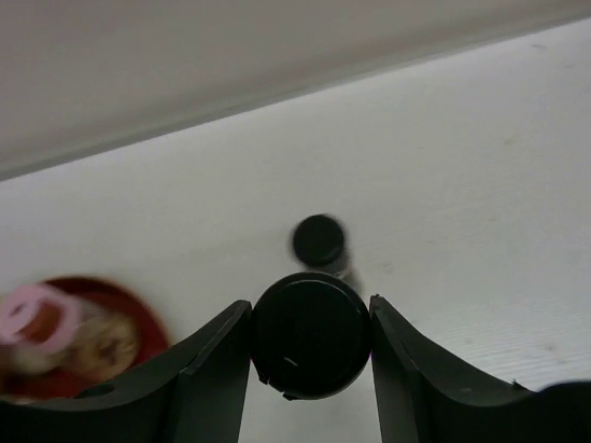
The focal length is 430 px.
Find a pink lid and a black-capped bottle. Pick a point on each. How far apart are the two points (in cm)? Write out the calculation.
Pink lid: at (32, 315), depth ≈ 30.4 cm
Black-capped bottle: at (310, 334), depth ≈ 13.2 cm
Offset in the image plane ≈ 20.8 cm
Depth offset = 30.4 − 13.2 = 17.2 cm
Straight-line distance = √(offset in the image plane² + depth offset²) = √(20.8² + 17.2²) = 27.0 cm
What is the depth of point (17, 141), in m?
0.549
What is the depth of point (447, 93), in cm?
46.1
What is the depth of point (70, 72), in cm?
46.4
